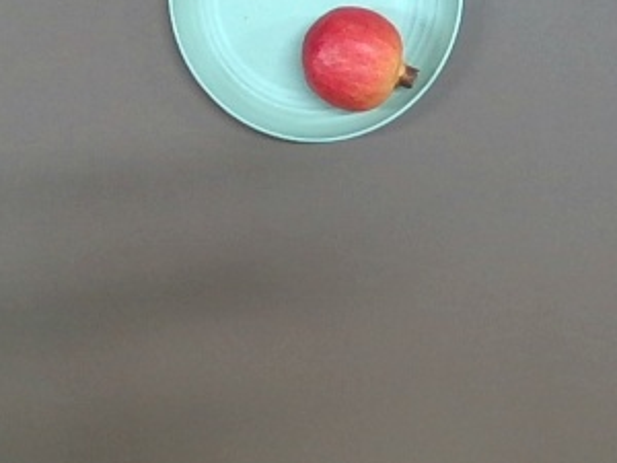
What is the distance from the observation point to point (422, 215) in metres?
0.664

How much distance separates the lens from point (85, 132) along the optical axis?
0.655m

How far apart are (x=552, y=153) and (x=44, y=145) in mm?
418

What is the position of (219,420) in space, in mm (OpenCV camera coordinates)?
(-80, 169, 721)

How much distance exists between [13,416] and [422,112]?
45.3 cm

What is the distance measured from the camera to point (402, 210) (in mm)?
664

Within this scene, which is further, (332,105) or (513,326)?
(513,326)

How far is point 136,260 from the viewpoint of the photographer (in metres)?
0.683

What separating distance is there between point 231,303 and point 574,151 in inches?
12.40

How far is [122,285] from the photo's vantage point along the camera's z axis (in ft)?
2.262

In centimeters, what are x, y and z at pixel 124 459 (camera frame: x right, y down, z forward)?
(-16.7, 20.7, 73.5)

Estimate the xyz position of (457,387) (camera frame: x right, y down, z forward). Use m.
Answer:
(0.132, 0.138, 0.706)

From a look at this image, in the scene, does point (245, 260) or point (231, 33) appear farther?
point (245, 260)

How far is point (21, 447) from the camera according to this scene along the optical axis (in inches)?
28.93

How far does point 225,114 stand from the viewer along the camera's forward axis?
2.118 ft

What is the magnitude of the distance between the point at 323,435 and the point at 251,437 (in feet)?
0.212

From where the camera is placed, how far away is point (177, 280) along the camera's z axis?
2.253 feet

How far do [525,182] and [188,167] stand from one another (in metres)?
0.279

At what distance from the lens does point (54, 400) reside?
0.721 metres

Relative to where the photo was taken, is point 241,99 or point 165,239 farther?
point 165,239

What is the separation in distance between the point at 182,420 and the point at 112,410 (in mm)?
63
